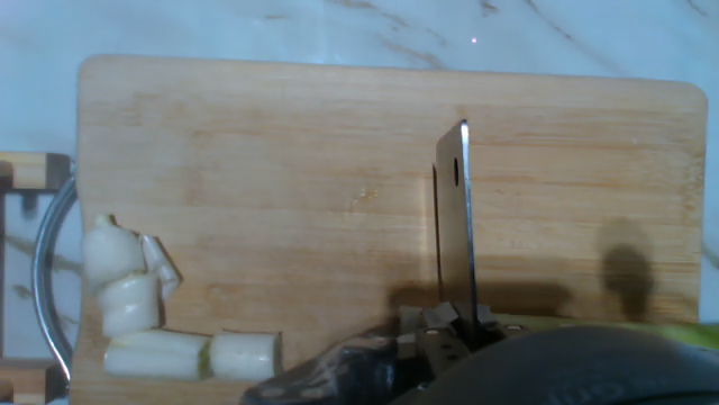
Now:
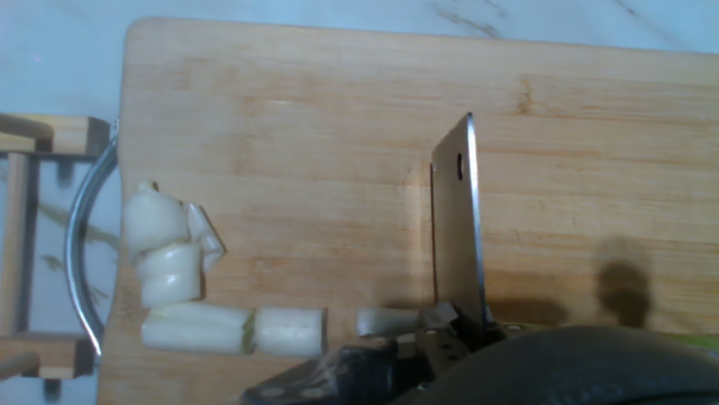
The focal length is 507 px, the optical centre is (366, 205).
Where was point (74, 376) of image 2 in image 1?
[46, 401]
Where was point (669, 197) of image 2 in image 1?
[603, 218]
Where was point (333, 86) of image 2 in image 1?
[280, 119]
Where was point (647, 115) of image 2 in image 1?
[582, 139]
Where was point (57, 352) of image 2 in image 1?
[29, 379]
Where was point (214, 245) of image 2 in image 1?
[169, 275]
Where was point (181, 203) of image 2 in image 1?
[137, 235]
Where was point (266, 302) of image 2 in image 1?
[222, 327]
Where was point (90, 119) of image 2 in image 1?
[48, 156]
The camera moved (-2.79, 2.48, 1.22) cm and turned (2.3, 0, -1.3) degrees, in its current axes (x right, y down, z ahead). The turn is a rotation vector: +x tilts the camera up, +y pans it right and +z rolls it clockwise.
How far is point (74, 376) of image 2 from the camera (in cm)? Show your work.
In image 1: (46, 401)
Lens distortion: small
Without the rotation = (46, 401) rotated by (-2.3, 0, 1.3) degrees = (36, 417)
Disparity in y = 417 − 376 = 41 px
Pixels from centre = 417 − 205 = 212 px
Depth = (focal length × move down − pixels from centre × move ahead) ÷ disparity = (507 × 2.48 − 212 × 1.22) ÷ 41 = (1257.36 − 258.64) ÷ 41 = 998.72 ÷ 41 = 24.4 cm
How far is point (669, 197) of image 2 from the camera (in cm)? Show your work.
In image 1: (603, 218)
Lens distortion: small
Without the rotation = (603, 218) rotated by (-2.3, 0, 1.3) degrees = (603, 244)
Disparity in x = 603 − 669 = -66 px
Pixels from centre = 603 − 366 = 237 px
Depth = (focal length × move right − pixels from centre × move ahead) ÷ disparity = (507 × (-2.79) − 237 × 1.22) ÷ (-66) = (-1414.53 − 289.14) ÷ (-66) = -1703.67 ÷ (-66) = 25.8 cm
